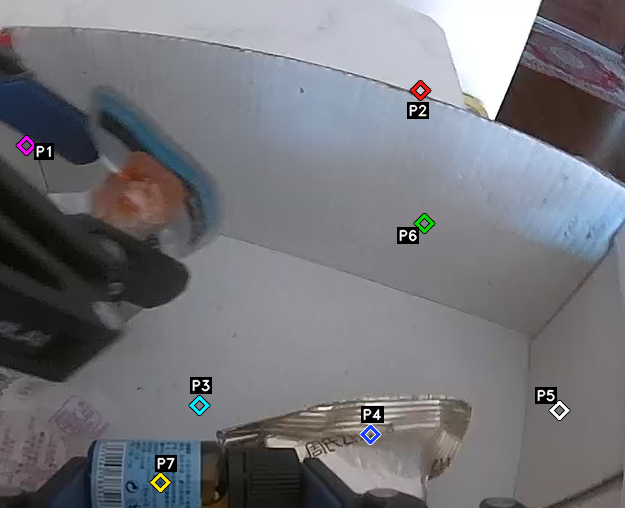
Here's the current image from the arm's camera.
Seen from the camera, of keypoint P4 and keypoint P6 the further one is keypoint P6.
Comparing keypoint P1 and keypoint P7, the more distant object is keypoint P1.
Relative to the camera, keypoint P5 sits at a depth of 20.3 centimetres.
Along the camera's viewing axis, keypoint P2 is 39.9 centimetres out.
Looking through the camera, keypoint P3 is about 21.4 centimetres away.
